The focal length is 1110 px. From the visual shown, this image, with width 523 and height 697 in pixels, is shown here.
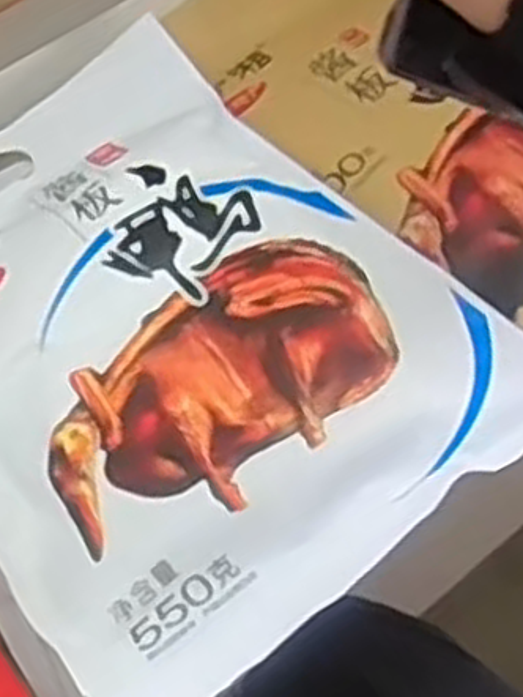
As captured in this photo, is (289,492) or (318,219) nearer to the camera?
(289,492)

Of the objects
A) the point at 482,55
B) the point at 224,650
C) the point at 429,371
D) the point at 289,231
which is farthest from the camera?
the point at 289,231

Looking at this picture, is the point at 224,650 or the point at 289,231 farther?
the point at 289,231

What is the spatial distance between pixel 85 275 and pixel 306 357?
15.5cm

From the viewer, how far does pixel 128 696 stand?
53.1 cm

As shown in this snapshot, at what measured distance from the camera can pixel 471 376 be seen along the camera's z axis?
61.8cm

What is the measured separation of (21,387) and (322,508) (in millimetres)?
200

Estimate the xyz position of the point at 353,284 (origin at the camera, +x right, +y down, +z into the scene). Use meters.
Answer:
(0.055, -0.037, 0.662)

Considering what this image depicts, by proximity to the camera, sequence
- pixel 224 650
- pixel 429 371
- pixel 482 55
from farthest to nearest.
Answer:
pixel 429 371, pixel 224 650, pixel 482 55

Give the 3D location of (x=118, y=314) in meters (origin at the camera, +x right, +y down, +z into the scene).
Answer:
(-0.086, -0.020, 0.675)

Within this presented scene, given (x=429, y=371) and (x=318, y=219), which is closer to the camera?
(x=429, y=371)

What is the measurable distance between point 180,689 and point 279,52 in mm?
516

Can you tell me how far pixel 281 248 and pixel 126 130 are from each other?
157 mm

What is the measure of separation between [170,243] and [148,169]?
0.066m

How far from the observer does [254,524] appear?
58.1cm

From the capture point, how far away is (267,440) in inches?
23.66

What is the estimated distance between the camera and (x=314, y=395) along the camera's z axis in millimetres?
611

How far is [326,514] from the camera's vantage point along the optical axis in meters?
0.578

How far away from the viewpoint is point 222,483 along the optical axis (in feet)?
1.930

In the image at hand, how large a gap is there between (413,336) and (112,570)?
0.214 m

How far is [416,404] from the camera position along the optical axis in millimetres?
608

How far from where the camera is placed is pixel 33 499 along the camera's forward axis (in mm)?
617

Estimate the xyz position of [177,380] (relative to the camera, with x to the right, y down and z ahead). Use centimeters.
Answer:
(-4.8, 1.9, 63.7)
